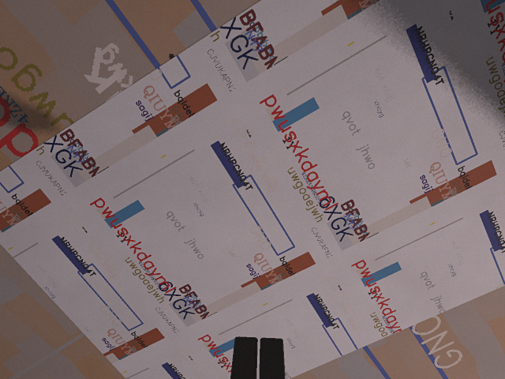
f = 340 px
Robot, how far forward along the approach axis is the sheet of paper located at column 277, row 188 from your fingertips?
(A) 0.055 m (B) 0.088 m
(B) 0.088 m
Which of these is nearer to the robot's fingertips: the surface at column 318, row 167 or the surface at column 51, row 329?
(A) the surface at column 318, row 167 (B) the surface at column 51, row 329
(A) the surface at column 318, row 167
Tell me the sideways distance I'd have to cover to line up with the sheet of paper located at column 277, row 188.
0.008 m right
